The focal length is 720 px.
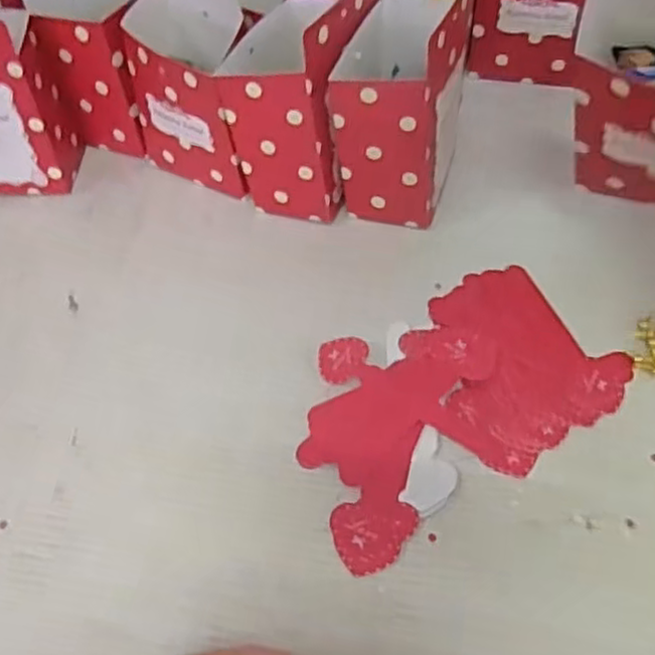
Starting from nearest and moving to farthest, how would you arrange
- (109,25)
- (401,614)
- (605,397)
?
(401,614), (605,397), (109,25)

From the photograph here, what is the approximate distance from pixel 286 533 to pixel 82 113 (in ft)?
1.231

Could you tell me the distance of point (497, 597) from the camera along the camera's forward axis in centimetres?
37.5

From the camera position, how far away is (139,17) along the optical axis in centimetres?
53.3

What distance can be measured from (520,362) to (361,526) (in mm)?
143

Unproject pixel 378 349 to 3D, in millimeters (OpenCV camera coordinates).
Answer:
(33, 14, 462)

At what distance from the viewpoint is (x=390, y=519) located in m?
0.398

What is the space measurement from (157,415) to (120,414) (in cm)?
2.4

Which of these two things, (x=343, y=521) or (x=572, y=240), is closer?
(x=343, y=521)

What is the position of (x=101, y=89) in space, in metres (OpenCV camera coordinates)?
(-0.174, -0.183, 0.549)

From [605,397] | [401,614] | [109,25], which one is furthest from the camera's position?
[109,25]

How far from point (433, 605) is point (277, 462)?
0.117 m

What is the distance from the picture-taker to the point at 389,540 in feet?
1.284

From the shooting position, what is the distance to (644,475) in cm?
40.7

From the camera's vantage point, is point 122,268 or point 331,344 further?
point 122,268

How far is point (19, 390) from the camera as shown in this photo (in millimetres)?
470

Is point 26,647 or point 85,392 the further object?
point 85,392

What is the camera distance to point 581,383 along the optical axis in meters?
0.440

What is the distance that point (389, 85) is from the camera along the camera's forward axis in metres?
0.447

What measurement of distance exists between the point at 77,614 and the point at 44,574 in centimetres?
3.2

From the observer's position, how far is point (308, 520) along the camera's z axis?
0.402 metres

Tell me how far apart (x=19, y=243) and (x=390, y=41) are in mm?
317

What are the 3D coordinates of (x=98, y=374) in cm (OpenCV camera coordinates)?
(-15.1, 3.1, 47.6)
